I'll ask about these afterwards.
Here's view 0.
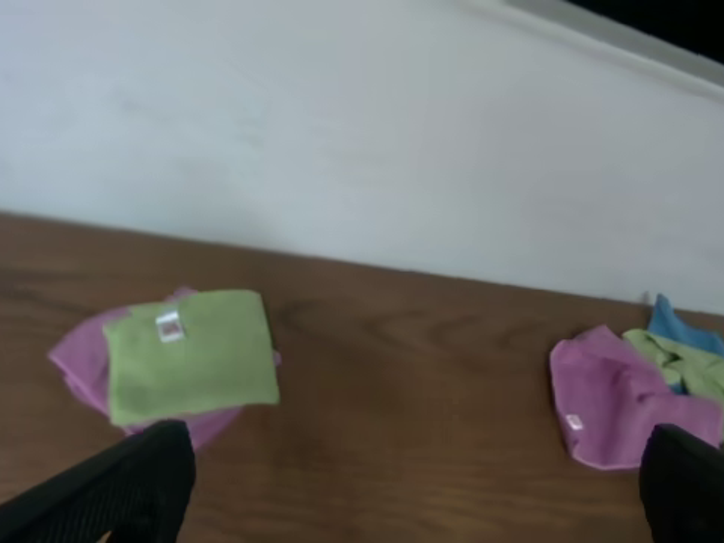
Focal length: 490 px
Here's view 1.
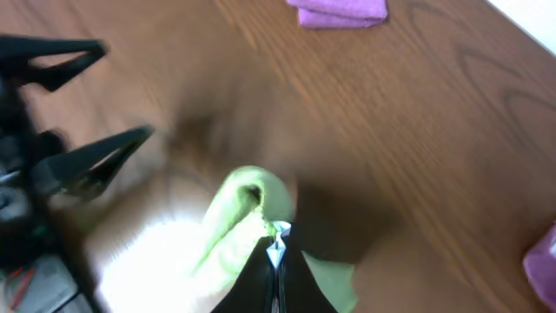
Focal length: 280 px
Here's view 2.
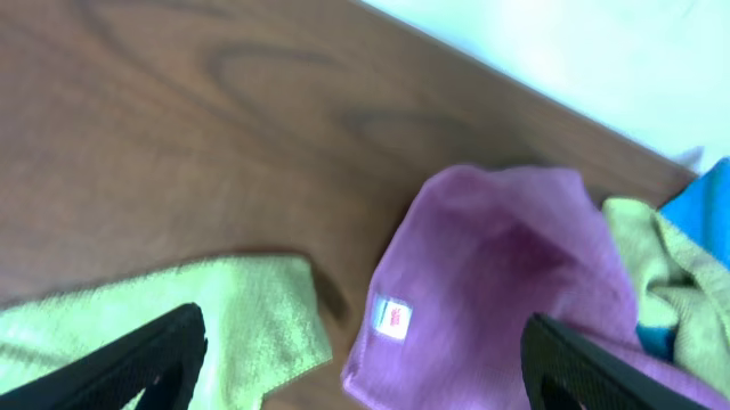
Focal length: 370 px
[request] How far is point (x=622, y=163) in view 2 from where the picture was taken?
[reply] 34.8 centimeters, roughly.
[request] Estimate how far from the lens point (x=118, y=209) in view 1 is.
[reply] 39.4 centimeters, roughly.
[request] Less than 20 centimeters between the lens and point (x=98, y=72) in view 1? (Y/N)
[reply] N
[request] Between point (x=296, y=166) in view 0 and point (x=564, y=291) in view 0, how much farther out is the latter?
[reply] About 18.2 centimeters further away.
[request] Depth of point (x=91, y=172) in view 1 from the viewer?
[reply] Around 23.6 centimeters.
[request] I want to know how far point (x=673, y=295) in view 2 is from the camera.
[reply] Estimated at 28.2 centimeters.
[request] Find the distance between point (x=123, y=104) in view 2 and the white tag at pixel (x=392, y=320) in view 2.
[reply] roughly 22.3 centimeters
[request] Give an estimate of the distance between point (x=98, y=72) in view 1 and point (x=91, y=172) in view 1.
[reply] Around 28.6 centimeters, point to point.
